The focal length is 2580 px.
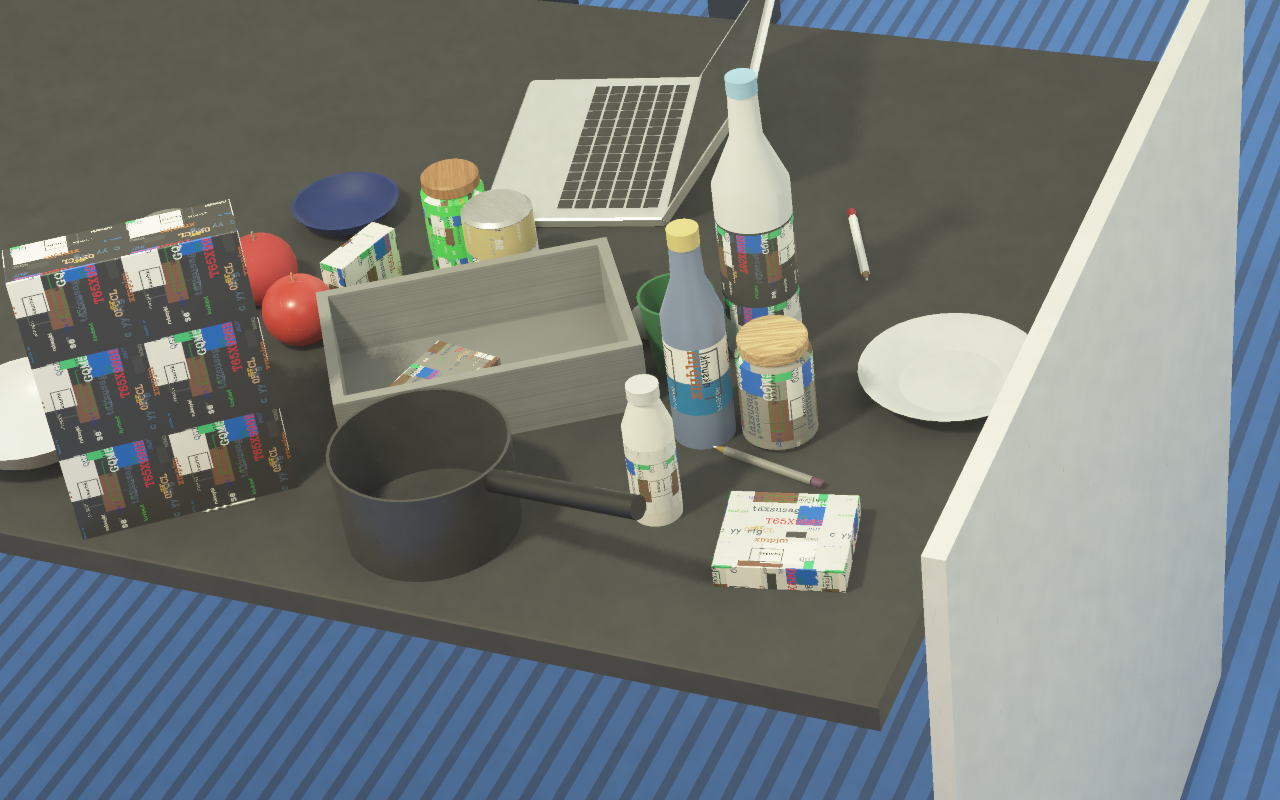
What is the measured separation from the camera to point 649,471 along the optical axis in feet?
7.63

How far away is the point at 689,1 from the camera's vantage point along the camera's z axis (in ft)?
17.02

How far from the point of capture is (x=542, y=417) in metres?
2.50

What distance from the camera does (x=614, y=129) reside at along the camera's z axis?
115.34 inches

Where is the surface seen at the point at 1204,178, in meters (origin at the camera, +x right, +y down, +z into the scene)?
(0.613, -0.240, 2.801)

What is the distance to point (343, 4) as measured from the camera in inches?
129.11

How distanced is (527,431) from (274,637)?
134.3 cm

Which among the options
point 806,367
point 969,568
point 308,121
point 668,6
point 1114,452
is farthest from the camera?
point 668,6

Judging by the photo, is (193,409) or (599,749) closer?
(193,409)

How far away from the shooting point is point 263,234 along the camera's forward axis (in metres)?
2.71

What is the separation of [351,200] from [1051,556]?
94.3 centimetres

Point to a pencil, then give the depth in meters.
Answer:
(858, 243), 2.693 meters

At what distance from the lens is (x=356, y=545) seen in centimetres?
235.1

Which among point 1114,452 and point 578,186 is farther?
point 578,186

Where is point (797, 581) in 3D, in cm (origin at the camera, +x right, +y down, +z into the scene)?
(13.8, 15.9, 226.5)

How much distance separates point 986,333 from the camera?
252.9 centimetres

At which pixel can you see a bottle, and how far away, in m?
[753,216], 2.456 m

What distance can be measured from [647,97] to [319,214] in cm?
40.8

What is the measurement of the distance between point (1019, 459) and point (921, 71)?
90.9 cm
